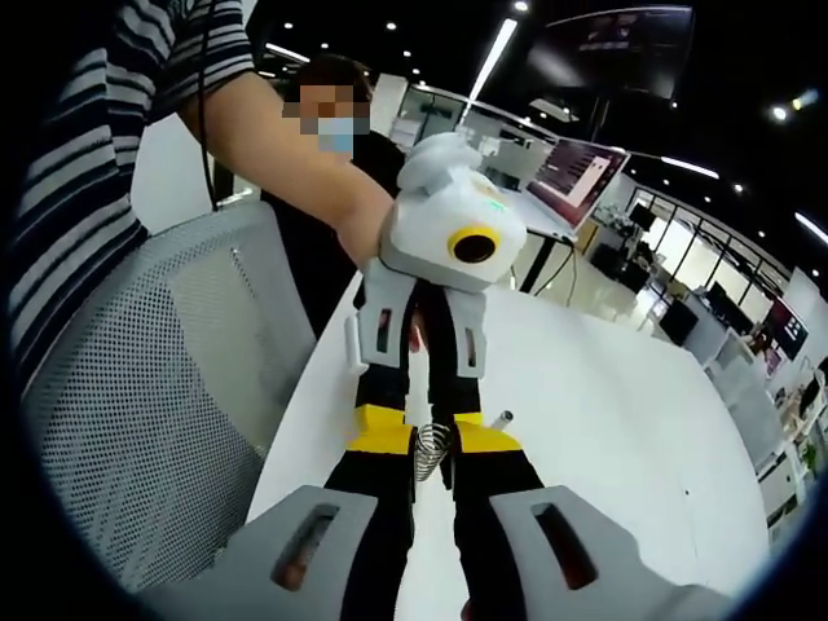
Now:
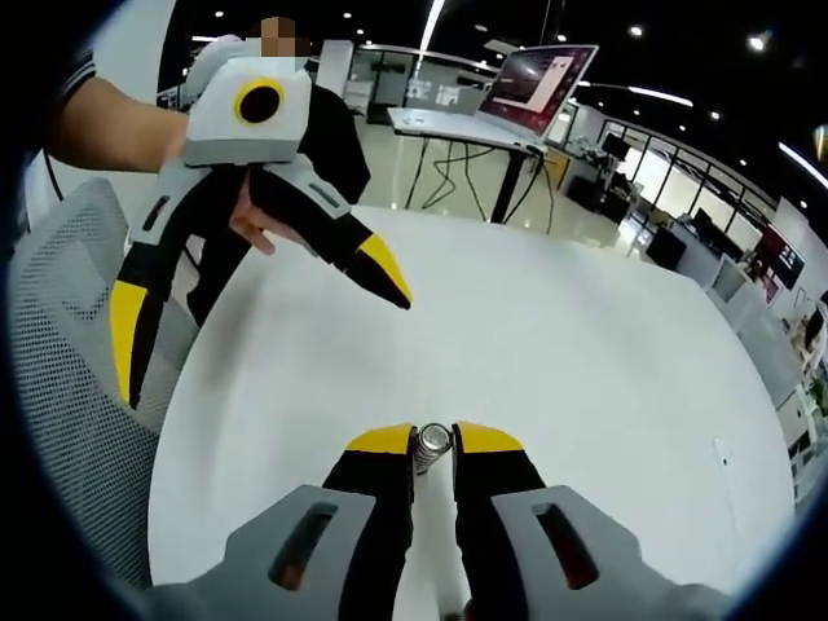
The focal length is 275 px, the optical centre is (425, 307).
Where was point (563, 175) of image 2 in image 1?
[589, 241]
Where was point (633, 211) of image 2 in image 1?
[652, 281]
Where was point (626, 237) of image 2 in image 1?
[643, 307]
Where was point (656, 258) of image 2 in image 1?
[667, 329]
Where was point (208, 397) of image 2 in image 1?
[334, 390]
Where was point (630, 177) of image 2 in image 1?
[653, 247]
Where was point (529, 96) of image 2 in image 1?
[569, 189]
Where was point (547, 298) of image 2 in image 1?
[560, 358]
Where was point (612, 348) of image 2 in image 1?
[602, 398]
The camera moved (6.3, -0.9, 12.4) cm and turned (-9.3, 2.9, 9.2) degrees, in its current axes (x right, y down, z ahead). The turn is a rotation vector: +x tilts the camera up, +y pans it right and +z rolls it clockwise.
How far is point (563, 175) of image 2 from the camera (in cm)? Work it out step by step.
Match in image 1: (589, 241)
Lens distortion: too large to triangulate
Depth by eye ≈ 398.0 cm
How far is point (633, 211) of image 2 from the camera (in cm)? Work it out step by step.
Match in image 1: (652, 281)
Lens distortion: too large to triangulate
Depth by eye ≈ 389.9 cm
